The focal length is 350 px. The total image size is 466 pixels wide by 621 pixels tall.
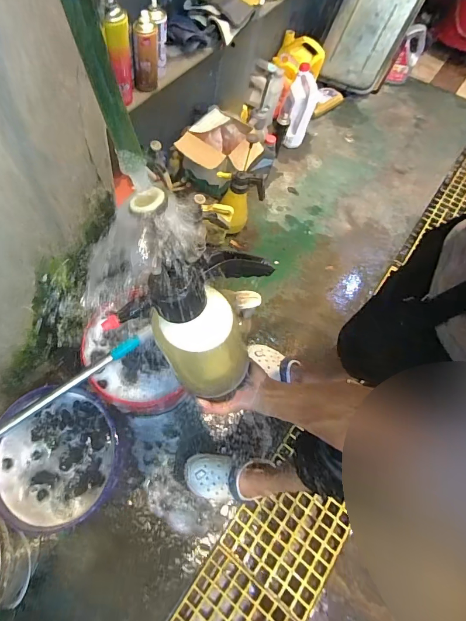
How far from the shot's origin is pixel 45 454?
774 millimetres

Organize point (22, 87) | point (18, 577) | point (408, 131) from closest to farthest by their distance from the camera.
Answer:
point (22, 87) → point (18, 577) → point (408, 131)

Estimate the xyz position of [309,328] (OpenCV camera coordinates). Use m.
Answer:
(0.247, 0.050, 1.377)

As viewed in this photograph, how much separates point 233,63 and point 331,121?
1.950ft

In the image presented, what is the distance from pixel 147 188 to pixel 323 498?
3.647 ft

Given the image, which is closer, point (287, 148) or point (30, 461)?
point (30, 461)

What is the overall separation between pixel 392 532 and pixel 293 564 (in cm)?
31.7

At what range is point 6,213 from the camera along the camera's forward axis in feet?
1.439

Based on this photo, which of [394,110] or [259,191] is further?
[394,110]

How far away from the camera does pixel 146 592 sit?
963 millimetres

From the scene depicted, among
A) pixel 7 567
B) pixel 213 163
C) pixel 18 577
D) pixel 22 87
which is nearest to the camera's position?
pixel 22 87

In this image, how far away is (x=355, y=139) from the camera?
5.969 ft

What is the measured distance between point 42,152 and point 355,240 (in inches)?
53.20

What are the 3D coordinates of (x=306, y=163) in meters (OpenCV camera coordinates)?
(0.312, -0.698, 1.695)

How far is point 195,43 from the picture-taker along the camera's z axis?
973mm

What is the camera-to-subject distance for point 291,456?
1.176 meters

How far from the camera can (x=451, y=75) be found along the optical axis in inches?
82.30

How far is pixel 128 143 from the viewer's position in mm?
306

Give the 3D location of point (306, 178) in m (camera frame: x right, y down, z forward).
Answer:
(0.306, -0.620, 1.673)

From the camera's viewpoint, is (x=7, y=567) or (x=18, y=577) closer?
(x=7, y=567)

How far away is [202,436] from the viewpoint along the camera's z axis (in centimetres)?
110.3

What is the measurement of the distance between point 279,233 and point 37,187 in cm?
115.8

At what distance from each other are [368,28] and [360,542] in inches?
80.45
